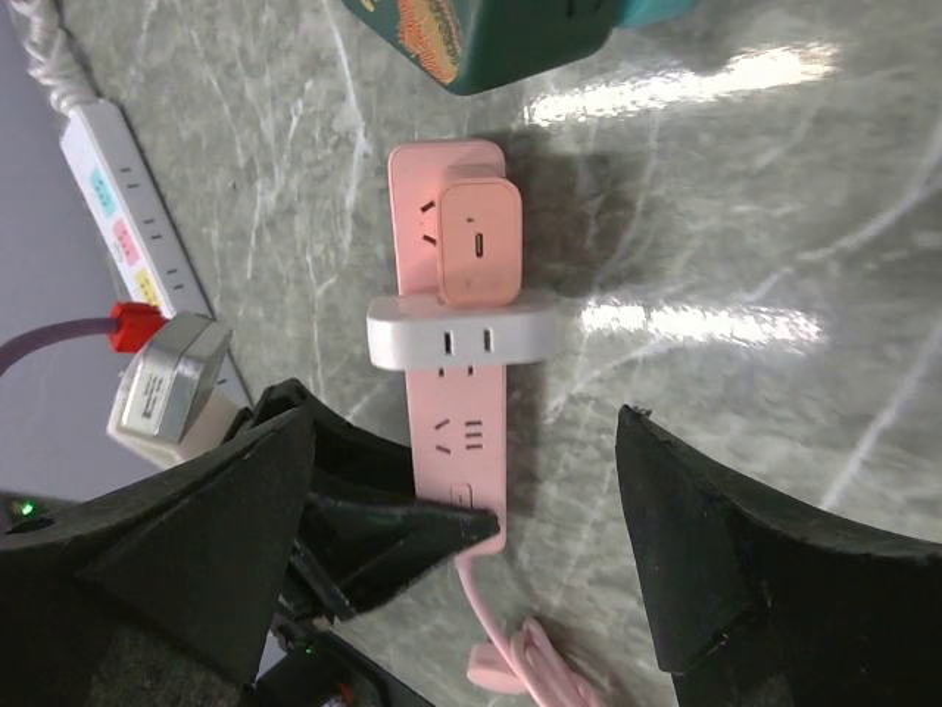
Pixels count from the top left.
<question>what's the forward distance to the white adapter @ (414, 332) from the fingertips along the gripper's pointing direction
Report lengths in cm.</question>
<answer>The white adapter @ (414, 332): 4.1 cm.</answer>
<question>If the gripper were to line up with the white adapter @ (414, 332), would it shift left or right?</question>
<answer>That's left.</answer>
